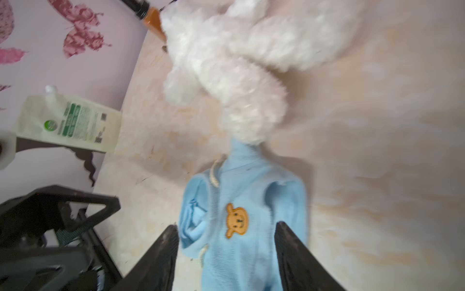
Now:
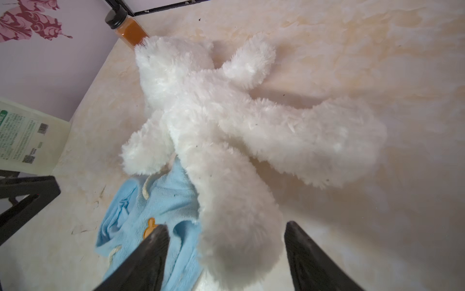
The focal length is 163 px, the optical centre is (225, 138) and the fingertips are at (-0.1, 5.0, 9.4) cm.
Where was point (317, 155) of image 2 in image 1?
[305, 33]
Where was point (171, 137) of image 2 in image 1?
[195, 72]
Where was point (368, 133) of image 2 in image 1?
out of view
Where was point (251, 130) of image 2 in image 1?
[254, 40]
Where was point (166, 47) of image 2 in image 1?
[182, 7]
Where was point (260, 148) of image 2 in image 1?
[262, 51]
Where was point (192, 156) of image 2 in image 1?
[212, 72]
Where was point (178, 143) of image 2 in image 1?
[201, 69]
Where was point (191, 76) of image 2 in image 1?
[204, 22]
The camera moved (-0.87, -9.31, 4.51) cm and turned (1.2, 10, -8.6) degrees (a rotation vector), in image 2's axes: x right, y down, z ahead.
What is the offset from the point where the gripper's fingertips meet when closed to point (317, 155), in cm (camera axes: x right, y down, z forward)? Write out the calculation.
In image 1: (305, 33)
Lens distortion: small, but non-square pixels can throw off triangulation
Depth ≈ 12.7 cm
Right of the camera = (x - centre x) × depth / focal length = (317 - 225) × 12.7 / 163 = 7.2 cm
Down from the camera = (y - centre y) × depth / focal length = (155 - 138) × 12.7 / 163 = 1.3 cm
From the fingertips = (right, down, depth) - fingertips = (7.2, 1.3, 12.7) - (-0.1, 5.0, 9.4) = (7.3, -3.7, 3.3) cm
If I closed now, would that point be between the fingertips? no
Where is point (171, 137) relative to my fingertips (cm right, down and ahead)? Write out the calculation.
In image 1: (195, 72)
Lens distortion: small
Without the rotation = (195, 72) rotated by (-1.2, -10, 8.6) degrees = (175, 67)
Disparity in y = 67 - 137 = -70 px
Pixels from centre = 67 - 138 = -71 px
Depth = (focal length × move down - pixels from centre × move ahead) / disparity = (163 × (-9.31) - (-71) × 4.51) / (-70) = (-1517.53 - (-320.21)) / (-70) = -1197.32 / (-70) = 17.1 cm
Right of the camera = (x - centre x) × depth / focal length = (171 - 225) × 17.1 / 163 = -5.7 cm
Down from the camera = (y - centre y) × depth / focal length = (137 - 138) × 17.1 / 163 = -0.1 cm
From the fingertips = (right, down, depth) - fingertips = (-5.7, -0.1, 17.1) - (-0.1, 5.0, 9.4) = (-5.6, -5.1, 7.7) cm
If I closed now, would that point be between the fingertips? no
